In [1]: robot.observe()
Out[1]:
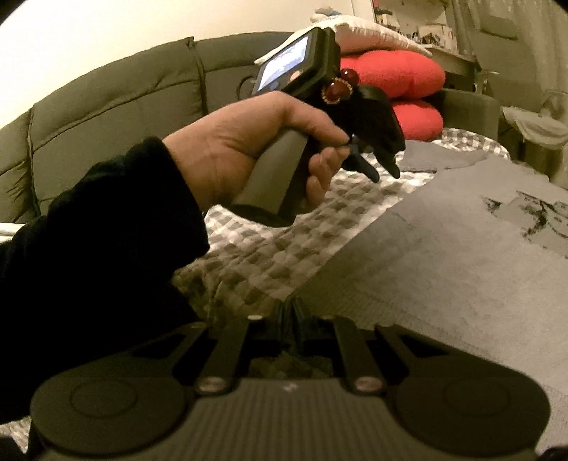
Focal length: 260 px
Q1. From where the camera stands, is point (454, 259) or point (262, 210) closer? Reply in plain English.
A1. Point (262, 210) is nearer the lens.

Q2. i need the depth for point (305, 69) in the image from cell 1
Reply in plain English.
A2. Roughly 6.7 inches from the viewpoint.

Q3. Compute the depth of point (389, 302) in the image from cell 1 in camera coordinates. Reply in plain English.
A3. Looks like 7.3 inches.

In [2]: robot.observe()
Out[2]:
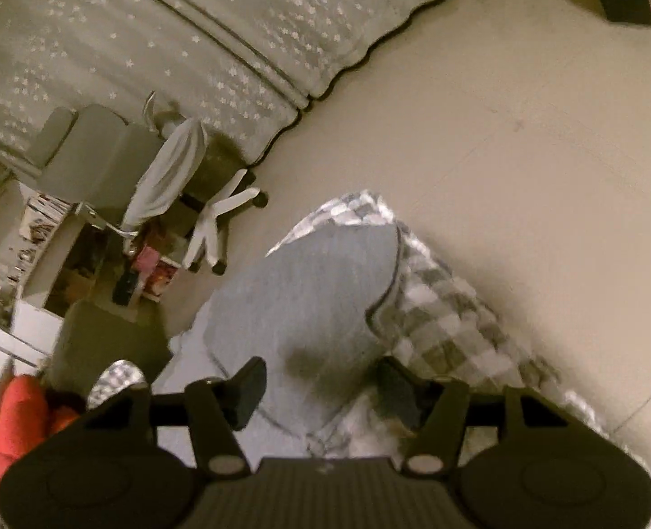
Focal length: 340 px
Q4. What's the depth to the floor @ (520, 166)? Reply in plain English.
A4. Maybe 25.3 inches.

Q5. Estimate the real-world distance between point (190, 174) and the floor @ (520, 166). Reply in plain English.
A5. roughly 43.0 inches

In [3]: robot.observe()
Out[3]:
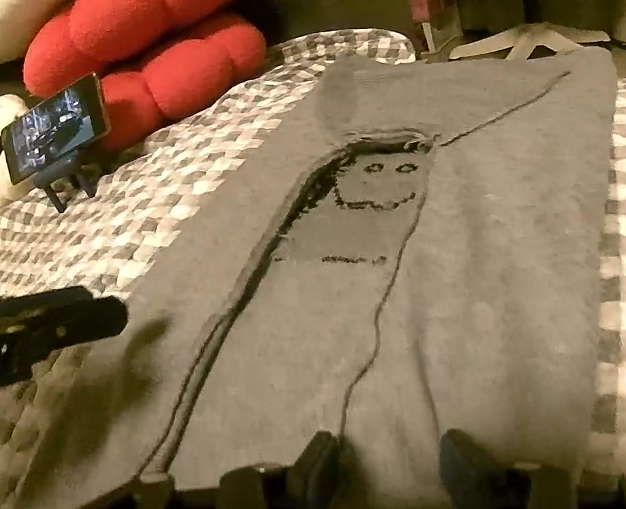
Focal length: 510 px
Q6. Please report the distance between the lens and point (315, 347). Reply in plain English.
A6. Looks like 8.7 inches.

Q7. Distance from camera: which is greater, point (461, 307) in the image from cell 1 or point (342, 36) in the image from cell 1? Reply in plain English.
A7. Farther: point (342, 36) in the image from cell 1

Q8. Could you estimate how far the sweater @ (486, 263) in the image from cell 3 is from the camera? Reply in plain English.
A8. Maybe 8.4 inches.

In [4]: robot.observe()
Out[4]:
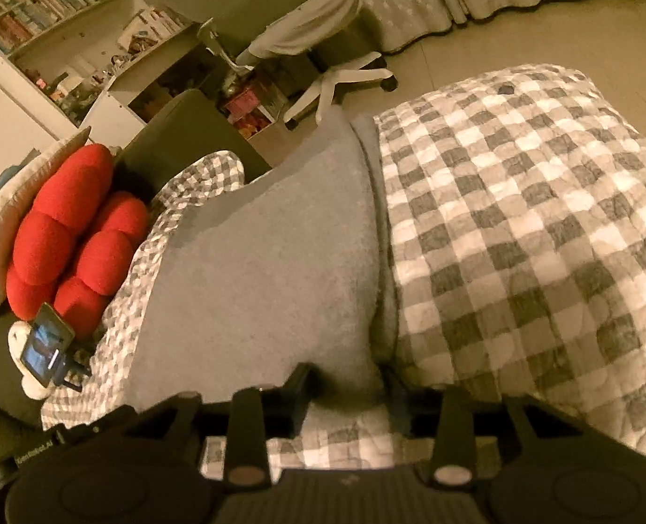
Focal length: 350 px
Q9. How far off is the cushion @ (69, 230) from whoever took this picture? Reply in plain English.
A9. The camera is 19.7 inches from the cushion @ (69, 230).

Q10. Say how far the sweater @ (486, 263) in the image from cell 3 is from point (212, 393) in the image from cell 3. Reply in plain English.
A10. Approximately 5.3 inches.

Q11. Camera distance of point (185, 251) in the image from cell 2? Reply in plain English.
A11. Maybe 75.0 inches.

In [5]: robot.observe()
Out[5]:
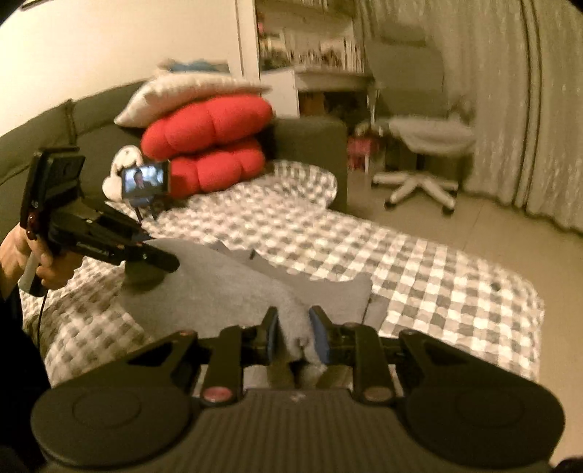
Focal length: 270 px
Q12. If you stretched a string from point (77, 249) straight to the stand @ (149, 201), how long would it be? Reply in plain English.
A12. Approximately 15.5 inches.

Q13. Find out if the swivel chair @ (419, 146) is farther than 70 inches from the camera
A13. no

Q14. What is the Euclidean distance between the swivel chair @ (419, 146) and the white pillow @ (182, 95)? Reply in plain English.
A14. Somewhere around 41.1 inches.

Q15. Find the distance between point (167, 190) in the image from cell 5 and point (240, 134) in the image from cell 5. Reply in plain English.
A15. Straight line: 9.8 inches.

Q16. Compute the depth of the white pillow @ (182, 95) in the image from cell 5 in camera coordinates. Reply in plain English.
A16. 22.4 inches.

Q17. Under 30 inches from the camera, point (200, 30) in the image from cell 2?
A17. no

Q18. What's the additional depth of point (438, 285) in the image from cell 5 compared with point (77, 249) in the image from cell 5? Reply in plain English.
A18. 4.5 inches.

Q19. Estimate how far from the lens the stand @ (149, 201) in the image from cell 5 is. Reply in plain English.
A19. Approximately 21.5 inches.

